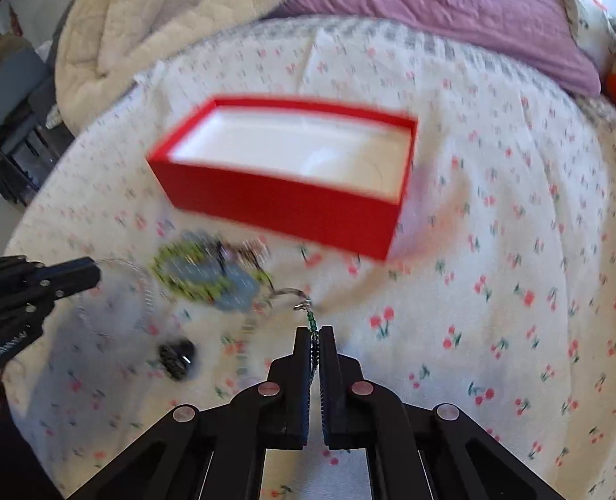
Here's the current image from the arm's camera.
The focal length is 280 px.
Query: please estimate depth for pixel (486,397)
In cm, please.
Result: 11.6 cm
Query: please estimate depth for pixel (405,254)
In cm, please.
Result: 16.8 cm
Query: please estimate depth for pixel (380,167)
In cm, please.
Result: 17.0 cm
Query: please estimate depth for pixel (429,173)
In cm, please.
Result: 20.4 cm
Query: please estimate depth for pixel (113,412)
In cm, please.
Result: 12.9 cm
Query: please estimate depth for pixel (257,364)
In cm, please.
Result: 14.4 cm
